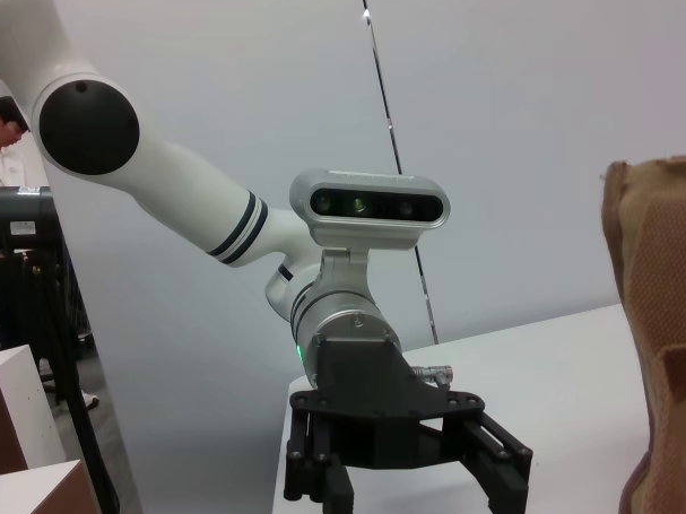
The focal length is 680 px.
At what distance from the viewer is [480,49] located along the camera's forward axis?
0.808 meters

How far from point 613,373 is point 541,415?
10.3 centimetres

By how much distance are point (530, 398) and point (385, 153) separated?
0.348 m

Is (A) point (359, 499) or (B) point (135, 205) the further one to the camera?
(B) point (135, 205)

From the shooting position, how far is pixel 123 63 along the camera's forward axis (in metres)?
0.815

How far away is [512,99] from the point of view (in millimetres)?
817

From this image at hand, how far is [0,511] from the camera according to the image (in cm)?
127.0

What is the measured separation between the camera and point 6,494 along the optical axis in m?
1.340

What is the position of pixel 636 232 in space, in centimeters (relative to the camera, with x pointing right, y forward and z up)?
(12.5, 29.3, 1.1)

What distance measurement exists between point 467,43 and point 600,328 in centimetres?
36.2

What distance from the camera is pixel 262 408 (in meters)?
0.858

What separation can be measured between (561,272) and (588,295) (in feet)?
0.145

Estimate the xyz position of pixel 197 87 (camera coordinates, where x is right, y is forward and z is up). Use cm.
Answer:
(-17.3, 81.7, 20.2)

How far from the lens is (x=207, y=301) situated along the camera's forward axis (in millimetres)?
836

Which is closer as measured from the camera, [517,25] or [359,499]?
[359,499]

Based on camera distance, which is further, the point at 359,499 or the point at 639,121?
the point at 639,121

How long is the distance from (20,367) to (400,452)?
296.9cm

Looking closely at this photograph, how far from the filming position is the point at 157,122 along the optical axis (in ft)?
2.709

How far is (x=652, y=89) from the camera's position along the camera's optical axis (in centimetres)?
81.1

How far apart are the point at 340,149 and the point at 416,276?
0.183 metres

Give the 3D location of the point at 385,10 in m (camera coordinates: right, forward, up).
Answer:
(0.050, 0.804, 0.288)
